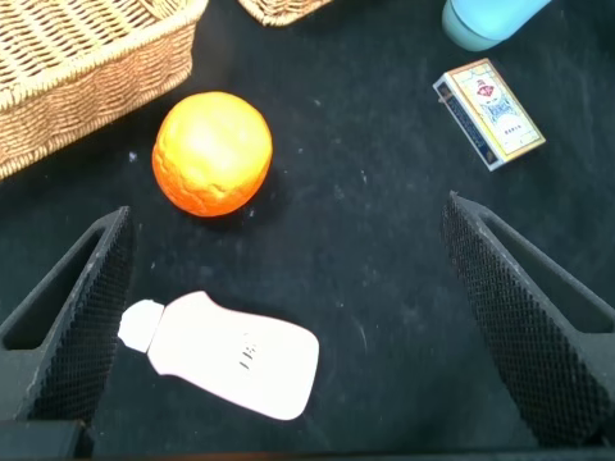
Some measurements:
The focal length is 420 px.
Would turning the camera to the right make the orange at x=213, y=147 drift toward the edge of the frame?
Answer: Yes.
Does dragging the orange at x=213, y=147 rightward take it away from the middle of the image?
Answer: No.
